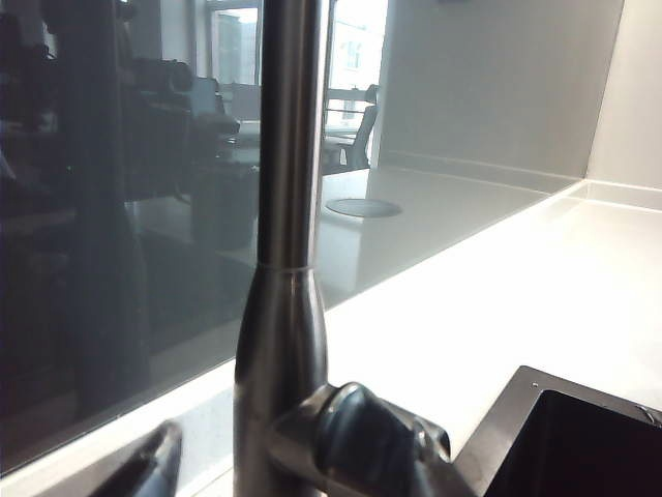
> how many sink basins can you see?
There is one sink basin in view, at the lower right.
> how far between the spot at pixel (326,371) and the spot at pixel (275,168)
Use cm. Round it. Spell it out.
nine centimetres
> Quick one: depth of the spot at pixel (362,58) in cm? Round it. Spell it out.
thirty-three centimetres
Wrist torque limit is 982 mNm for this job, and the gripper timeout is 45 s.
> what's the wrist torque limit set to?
The wrist torque limit is 982 mNm.
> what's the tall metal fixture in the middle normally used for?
Dispensing water
> Tell me how far it is between the spot at pixel (571,269) and the faucet post @ (284,207). Use cm. Round it. Spell it out.
sixty-one centimetres
> am i right that the faucet post @ (284,207) is further from camera than the spot at pixel (571,269)
no
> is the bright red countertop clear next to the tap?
The countertop is white, not red, and the part in view next to the tap looks clear.
